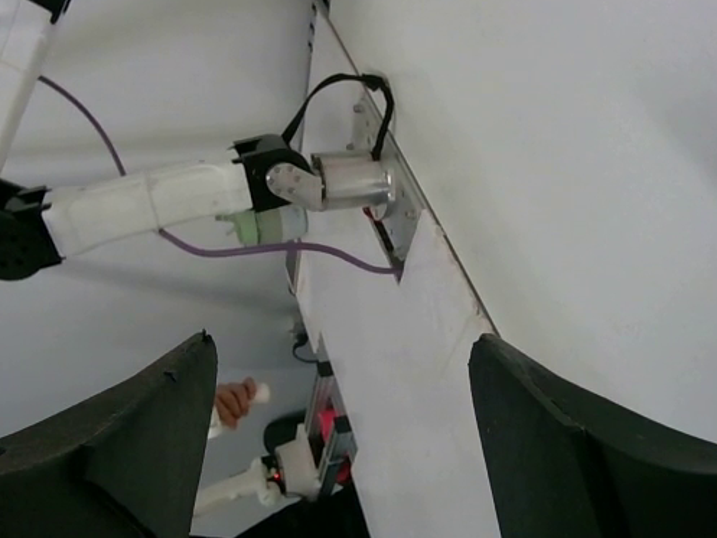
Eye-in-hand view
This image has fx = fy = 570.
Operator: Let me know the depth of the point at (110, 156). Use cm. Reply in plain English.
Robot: Along the camera's viewing axis, the point at (110, 156) is 93.8 cm out.
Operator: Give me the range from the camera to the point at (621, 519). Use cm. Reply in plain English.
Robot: From the viewpoint of this photo, the point at (621, 519) is 6.9 cm away.
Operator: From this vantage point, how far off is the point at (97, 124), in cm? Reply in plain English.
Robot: The camera is separated from the point at (97, 124) by 88.1 cm.
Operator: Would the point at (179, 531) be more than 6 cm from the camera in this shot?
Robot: Yes
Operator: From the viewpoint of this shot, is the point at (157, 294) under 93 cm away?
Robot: No
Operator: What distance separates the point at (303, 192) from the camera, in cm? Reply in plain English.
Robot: The picture puts the point at (303, 192) at a depth of 59.0 cm.
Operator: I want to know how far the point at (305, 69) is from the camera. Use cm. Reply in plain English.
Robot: From where the picture was taken, the point at (305, 69) is about 93.2 cm away.
